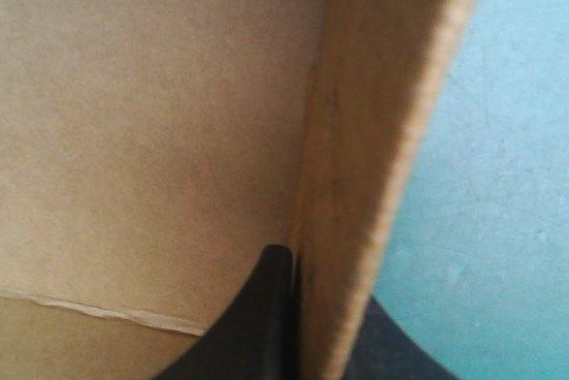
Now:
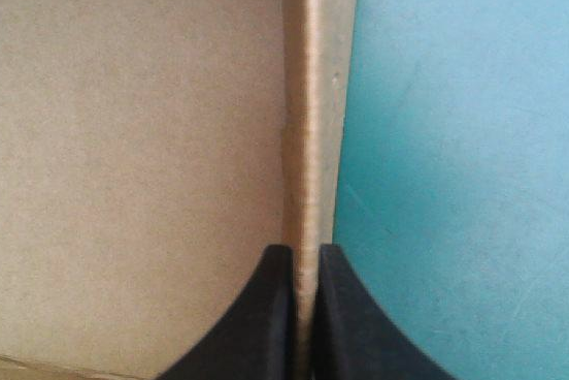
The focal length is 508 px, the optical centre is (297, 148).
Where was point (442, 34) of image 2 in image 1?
out of view
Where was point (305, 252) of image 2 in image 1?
moved
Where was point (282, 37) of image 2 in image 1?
out of view
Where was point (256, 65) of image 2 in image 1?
out of view
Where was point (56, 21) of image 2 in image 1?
out of view
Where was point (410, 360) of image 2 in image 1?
on the gripper
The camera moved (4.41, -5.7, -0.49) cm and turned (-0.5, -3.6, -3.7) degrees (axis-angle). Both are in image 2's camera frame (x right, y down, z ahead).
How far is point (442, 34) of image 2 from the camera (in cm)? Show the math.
Match in image 1: out of view, so can't triangulate
Depth by eye ≈ 19.1 cm
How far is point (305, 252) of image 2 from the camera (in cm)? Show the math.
Match in image 1: it moved, so can't triangulate
Depth by eye ≈ 10.2 cm
